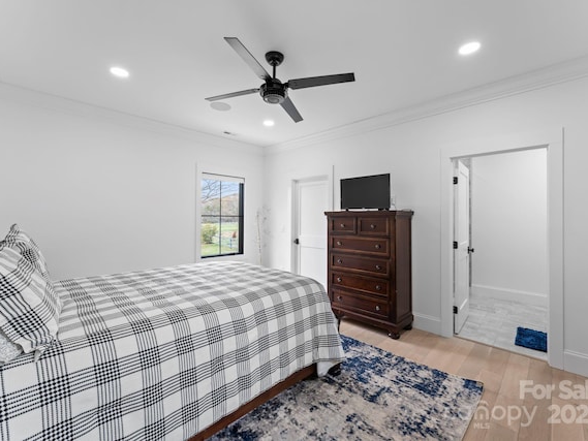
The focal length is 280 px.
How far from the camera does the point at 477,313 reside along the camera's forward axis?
383cm

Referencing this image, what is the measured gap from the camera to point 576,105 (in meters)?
2.35

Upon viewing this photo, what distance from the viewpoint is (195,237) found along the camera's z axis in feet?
13.9

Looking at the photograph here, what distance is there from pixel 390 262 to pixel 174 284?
214 cm

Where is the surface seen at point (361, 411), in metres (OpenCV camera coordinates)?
(0.45, 1.28, 1.87)

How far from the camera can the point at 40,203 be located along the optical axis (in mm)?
3004

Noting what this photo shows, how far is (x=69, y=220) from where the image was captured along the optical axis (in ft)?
10.4

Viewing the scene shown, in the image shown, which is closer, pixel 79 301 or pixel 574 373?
pixel 79 301

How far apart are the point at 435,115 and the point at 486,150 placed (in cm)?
69

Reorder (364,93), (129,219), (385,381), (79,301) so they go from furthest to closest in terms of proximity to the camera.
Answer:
(129,219) > (364,93) > (385,381) > (79,301)

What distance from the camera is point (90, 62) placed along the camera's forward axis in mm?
2380

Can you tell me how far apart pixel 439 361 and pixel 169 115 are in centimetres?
406

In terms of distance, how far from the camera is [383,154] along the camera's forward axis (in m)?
3.59

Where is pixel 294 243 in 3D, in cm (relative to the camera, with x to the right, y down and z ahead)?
(0, 39, 480)

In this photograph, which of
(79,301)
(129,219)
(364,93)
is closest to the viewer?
(79,301)

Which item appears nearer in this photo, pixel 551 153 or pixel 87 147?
pixel 551 153

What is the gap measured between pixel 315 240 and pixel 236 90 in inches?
100

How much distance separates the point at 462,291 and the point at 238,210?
11.9 ft

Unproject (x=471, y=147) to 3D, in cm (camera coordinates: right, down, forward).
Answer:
(185, -76, 289)

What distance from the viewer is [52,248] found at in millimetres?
3062

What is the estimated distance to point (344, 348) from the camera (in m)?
2.76

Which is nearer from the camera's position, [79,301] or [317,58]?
[79,301]

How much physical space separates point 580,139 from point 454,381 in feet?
7.42
